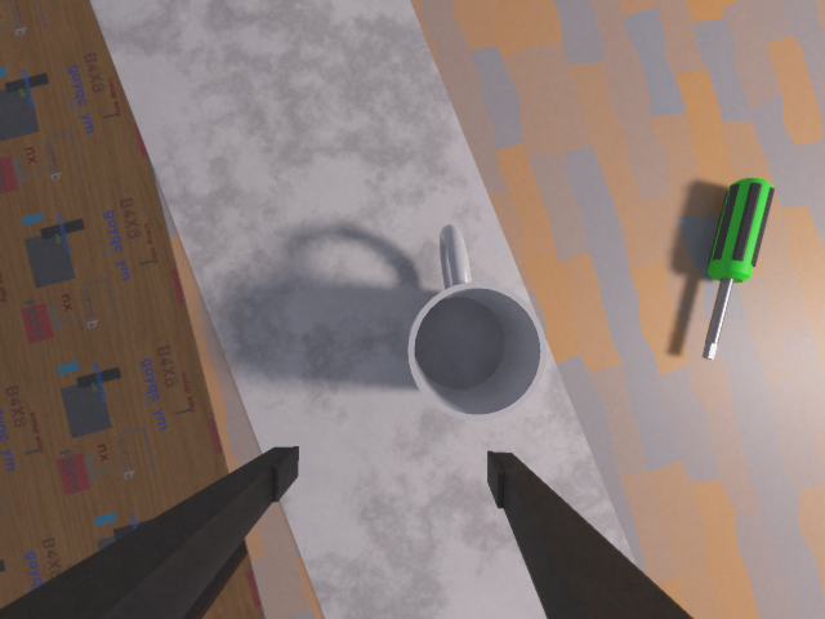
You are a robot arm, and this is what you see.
Query: How much space is there between your fingertips and point (x=343, y=68) (centimeters)?
Result: Around 26.5 cm
Query: Would a 6.6 cm advance of the TCP along its approach vector fall short of the mug?
Result: Yes
Query: Along the gripper's pointing direction, would the screwdriver lie beyond a 9 cm advance?
Result: Yes
Query: How long is a straight line from the fingertips to point (x=732, y=551) (centimeters)?
Result: Around 28.4 cm
Query: Tell me the up/down offset of point (x=264, y=239) relative to the end effector's line of sight in the wrist image. (Unit: centimeters)
Result: 10.4 cm up
Query: In the gripper's frame of reference, is the screwdriver up or down from the jaws' axis, and how much (centimeters)?
Result: 9.6 cm up
